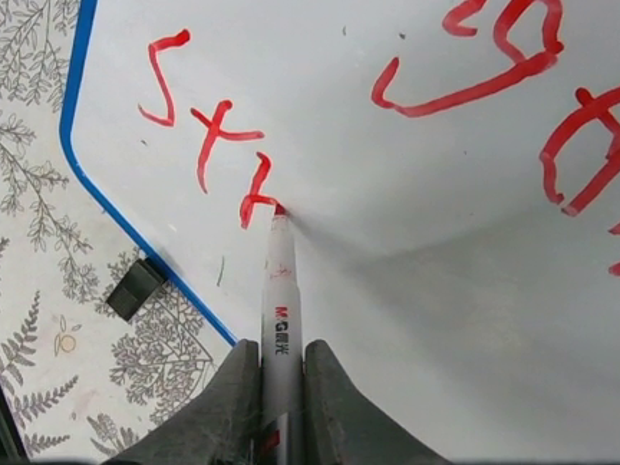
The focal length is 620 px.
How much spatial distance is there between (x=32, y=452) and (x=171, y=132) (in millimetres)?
175

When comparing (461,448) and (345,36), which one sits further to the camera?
(461,448)

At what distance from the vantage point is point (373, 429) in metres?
0.09

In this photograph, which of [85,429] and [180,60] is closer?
[180,60]

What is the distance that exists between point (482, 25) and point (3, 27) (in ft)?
0.80

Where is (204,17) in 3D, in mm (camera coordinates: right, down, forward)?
(-28, -57, 169)

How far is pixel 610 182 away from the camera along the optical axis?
12.6cm

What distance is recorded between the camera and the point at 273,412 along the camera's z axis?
124mm

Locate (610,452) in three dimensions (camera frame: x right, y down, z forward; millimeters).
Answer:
(79, 58, 161)

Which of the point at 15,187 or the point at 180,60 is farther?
the point at 15,187

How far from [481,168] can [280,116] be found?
57mm

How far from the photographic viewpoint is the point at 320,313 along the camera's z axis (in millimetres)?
206

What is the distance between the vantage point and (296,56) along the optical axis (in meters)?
0.16

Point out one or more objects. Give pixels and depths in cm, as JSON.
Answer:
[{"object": "grey marker", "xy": [280, 320], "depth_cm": 14.9}]

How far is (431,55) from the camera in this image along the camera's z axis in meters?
0.14

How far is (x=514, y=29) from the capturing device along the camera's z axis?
4.82 inches

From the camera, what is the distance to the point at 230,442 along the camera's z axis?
0.08 m
